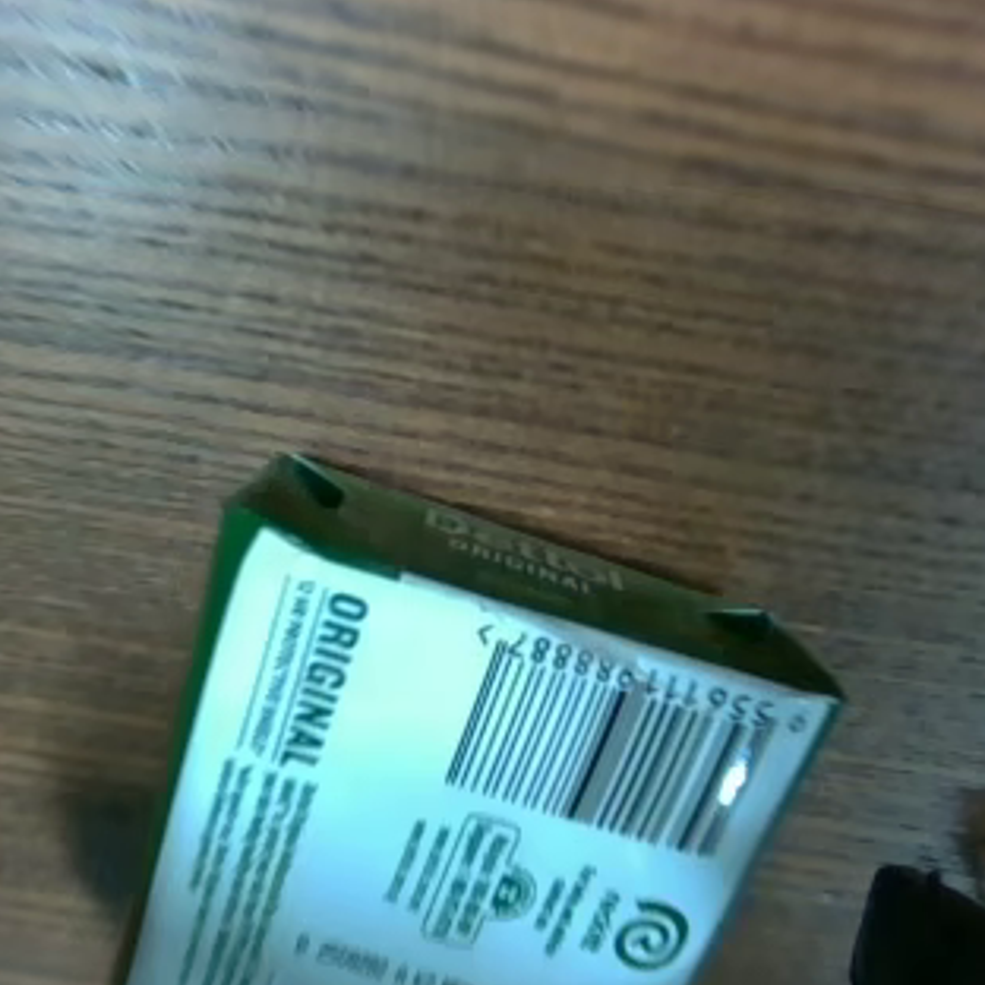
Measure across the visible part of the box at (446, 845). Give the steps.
True size ≈ 5.3 cm
Endpoints: (172, 781), (728, 912)
Size in the image = √((728 − 172)² + (912 − 781)²) = 571 px
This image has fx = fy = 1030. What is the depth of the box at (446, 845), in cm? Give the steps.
Distance = focal length × true size ÷ size in the image = 1030 × 5.3 ÷ 571 = 9.6 cm
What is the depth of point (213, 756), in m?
0.09
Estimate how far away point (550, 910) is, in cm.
9.4
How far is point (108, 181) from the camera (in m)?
0.10
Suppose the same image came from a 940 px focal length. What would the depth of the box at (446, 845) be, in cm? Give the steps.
Distance = focal length × true size ÷ size in the image = 940 × 5.3 ÷ 571 = 8.7 cm
